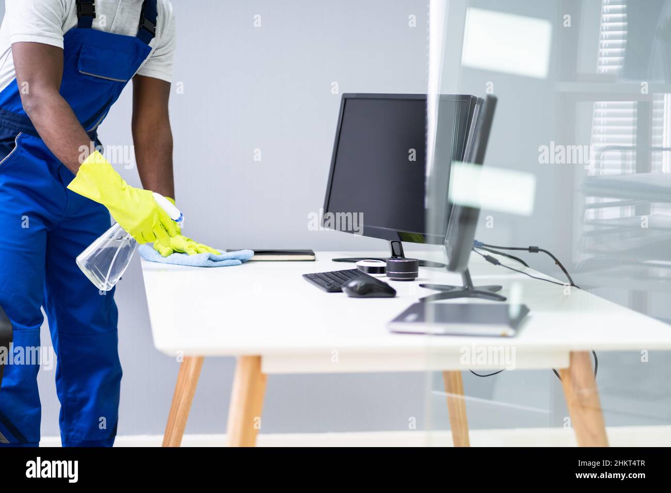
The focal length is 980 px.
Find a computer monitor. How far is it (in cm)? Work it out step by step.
Position in the image: (467, 223)
Opposite edges: (456, 297), (488, 96)
Apparent size = √((488 - 456)² + (297 - 96)²) = 204 px
True size ≈ 37.3 cm
Depth = focal length × true size / apparent size = 980 × 37.3 / 204 = 179.2 cm
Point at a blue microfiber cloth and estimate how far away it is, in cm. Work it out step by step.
Position in the image: (197, 258)
Opposite edges: (140, 254), (248, 260)
Apparent size = √((248 - 140)² + (260 - 254)²) = 108 px
True size ≈ 27.4 cm
Depth = focal length × true size / apparent size = 980 × 27.4 / 108 = 248.6 cm
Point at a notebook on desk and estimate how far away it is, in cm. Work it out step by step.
Position in the image: (460, 319)
Opposite edges: (389, 323), (526, 315)
Apparent size = √((526 - 389)² + (323 - 315)²) = 137 px
True size ≈ 24.4 cm
Depth = focal length × true size / apparent size = 980 × 24.4 / 137 = 174.5 cm
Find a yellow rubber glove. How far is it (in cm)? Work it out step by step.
Position in the image: (124, 202)
Opposite edges: (80, 167), (170, 239)
Apparent size = √((170 - 80)² + (239 - 167)²) = 115 px
True size ≈ 26.8 cm
Depth = focal length × true size / apparent size = 980 × 26.8 / 115 = 228.4 cm
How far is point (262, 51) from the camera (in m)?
3.038
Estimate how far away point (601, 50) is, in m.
1.681
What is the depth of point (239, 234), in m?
3.096
